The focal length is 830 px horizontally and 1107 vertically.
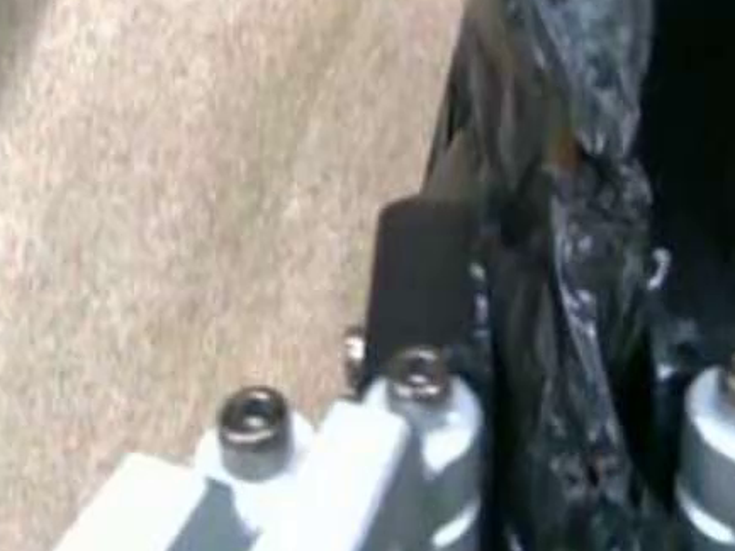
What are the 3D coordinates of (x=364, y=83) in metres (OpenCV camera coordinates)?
(-0.001, -0.068, 0.388)

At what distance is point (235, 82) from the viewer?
39.9 centimetres

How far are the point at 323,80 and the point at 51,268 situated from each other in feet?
0.459

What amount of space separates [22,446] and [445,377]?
0.332m

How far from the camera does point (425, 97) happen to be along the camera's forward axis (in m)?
0.382

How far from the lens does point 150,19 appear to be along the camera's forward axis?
41.3 cm

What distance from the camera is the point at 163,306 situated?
1.262 ft

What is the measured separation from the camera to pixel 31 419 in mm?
385

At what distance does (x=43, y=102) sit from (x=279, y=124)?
0.386ft

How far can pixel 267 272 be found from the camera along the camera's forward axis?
37.9 cm

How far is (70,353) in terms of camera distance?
388 mm

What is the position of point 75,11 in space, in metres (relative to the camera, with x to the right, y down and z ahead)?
(-0.144, -0.099, 0.421)

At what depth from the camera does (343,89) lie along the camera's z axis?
38.9 centimetres

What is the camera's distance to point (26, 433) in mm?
385

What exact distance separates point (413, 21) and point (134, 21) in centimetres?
13.8

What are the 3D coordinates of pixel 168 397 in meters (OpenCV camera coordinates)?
(-0.085, 0.039, 0.376)
